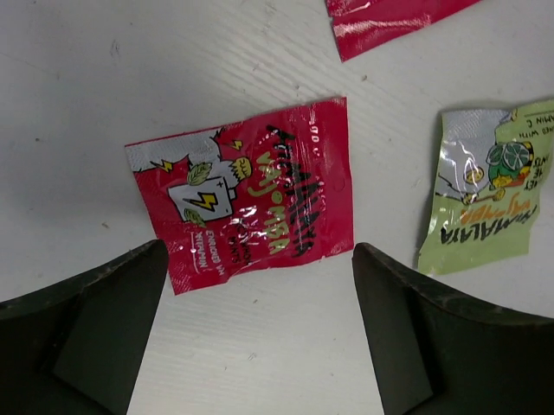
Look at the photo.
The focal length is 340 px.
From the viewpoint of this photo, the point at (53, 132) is 0.146 m away.
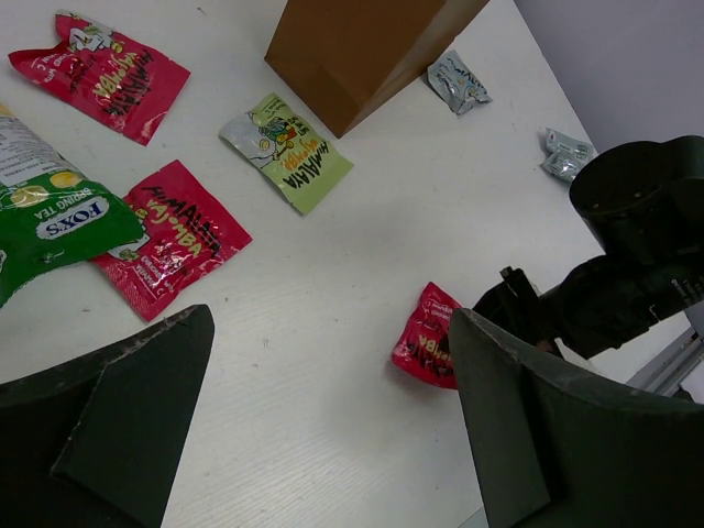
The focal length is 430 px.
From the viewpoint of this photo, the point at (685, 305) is 0.279 m away.
